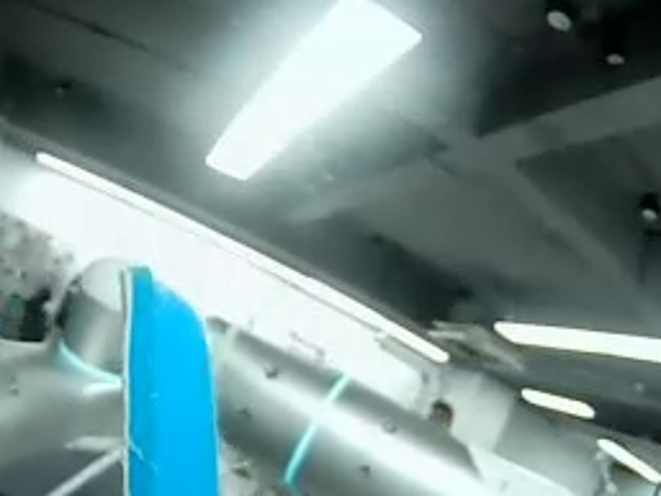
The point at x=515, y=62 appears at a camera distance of 2.52 meters.
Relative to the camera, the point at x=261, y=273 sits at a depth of 5.33 meters.
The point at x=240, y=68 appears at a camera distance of 3.43 meters.
